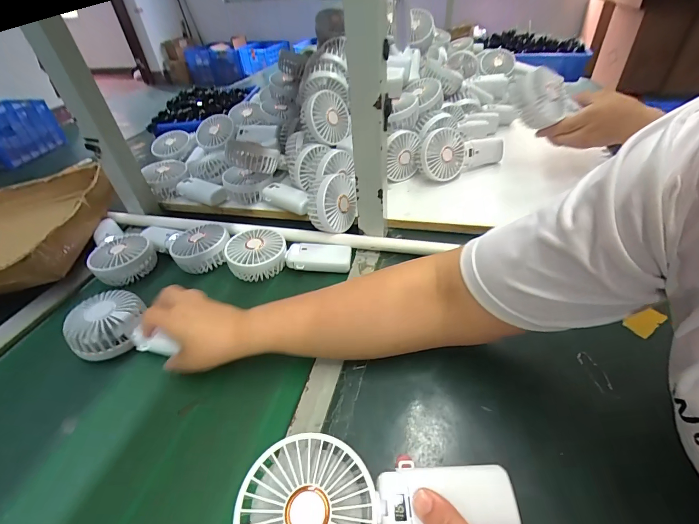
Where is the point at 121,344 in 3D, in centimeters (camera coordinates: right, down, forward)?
(-27.3, 10.0, 40.8)

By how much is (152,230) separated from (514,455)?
601mm

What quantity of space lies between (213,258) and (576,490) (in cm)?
49.1

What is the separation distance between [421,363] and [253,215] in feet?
1.302

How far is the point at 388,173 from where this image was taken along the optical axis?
611mm

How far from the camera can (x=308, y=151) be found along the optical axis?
22.07 inches

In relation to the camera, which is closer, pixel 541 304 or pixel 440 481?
pixel 440 481

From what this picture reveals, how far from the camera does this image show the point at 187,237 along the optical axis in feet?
1.719

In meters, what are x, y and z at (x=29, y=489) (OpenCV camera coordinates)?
(-0.282, 0.201, 0.300)

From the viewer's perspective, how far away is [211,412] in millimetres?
351

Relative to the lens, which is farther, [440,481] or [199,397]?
[199,397]

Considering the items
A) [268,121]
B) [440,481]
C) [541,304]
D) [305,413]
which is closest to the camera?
[440,481]

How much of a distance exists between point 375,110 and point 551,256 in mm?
254

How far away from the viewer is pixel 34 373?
39.7cm

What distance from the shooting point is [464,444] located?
0.303m

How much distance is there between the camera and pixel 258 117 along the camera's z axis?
0.724 metres

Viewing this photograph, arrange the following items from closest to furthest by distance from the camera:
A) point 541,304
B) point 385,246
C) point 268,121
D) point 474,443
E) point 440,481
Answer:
point 440,481
point 541,304
point 474,443
point 385,246
point 268,121

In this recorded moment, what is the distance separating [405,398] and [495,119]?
2.143 ft

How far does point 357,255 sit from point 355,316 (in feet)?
0.636

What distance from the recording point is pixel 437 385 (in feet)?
1.129

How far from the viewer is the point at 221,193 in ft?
2.013

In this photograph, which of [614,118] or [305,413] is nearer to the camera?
[305,413]

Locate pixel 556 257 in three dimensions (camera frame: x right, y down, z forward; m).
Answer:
(0.149, -0.003, 0.244)
